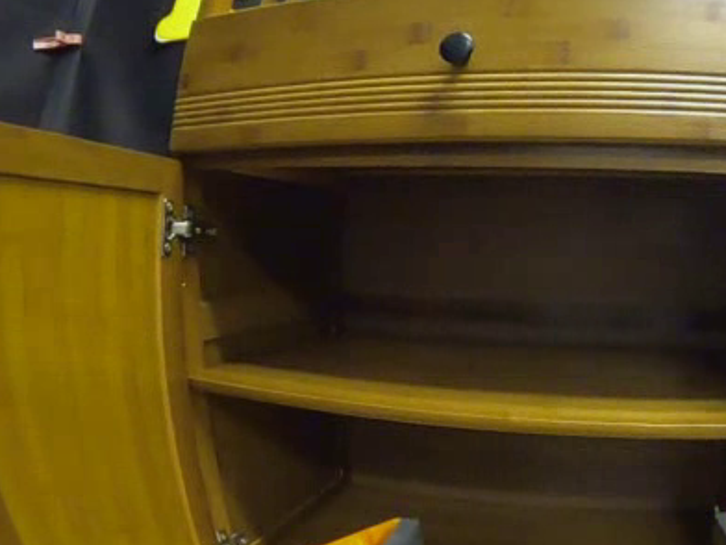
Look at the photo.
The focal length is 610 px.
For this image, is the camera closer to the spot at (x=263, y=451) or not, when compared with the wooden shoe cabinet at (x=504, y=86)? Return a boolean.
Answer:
False
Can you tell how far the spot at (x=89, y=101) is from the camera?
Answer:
Roughly 1067 mm.
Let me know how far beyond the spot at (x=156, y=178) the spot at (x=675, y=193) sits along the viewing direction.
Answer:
Roughly 217 mm.
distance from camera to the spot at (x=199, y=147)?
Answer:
Roughly 505 mm.
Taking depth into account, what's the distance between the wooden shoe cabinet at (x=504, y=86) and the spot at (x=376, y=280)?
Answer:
Roughly 511 mm.
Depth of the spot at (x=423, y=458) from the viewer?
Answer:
Roughly 867 mm.
